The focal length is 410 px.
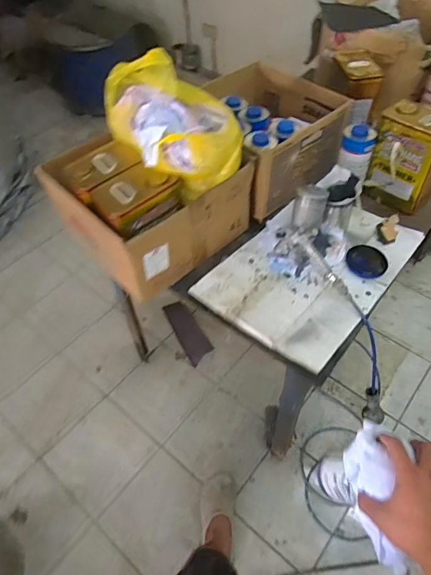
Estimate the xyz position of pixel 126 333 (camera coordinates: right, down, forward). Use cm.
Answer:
(-37.1, 19.1, 171.4)

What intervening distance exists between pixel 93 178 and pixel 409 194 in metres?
0.814

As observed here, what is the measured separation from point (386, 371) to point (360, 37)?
46.54 inches

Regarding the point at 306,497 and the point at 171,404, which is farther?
the point at 171,404

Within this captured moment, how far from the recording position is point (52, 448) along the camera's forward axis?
144.9 centimetres

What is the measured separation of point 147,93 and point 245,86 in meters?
0.505

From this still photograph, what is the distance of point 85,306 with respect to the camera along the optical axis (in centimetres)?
182.4

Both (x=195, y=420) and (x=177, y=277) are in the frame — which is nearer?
(x=177, y=277)

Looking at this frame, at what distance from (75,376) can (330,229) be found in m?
1.121

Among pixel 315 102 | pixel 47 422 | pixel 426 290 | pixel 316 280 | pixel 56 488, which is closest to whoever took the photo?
pixel 316 280

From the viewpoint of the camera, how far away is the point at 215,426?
1474mm

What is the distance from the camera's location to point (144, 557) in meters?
1.221

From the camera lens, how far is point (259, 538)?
1.257 meters

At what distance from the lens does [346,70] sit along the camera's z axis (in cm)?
114.8

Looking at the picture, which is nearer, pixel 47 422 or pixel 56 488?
pixel 56 488

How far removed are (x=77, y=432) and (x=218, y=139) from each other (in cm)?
116.2

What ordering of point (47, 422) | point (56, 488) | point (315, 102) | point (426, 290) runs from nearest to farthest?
point (315, 102) < point (56, 488) < point (47, 422) < point (426, 290)

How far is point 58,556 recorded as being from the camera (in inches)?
48.66

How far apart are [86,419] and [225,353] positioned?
57.0cm

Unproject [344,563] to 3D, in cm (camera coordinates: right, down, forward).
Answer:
(37.8, 80.9, 119.9)

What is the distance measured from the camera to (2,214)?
2053 millimetres

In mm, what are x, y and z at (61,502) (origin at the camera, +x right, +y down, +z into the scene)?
(-491, 689, 1325)

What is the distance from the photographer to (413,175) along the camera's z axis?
1.053 metres
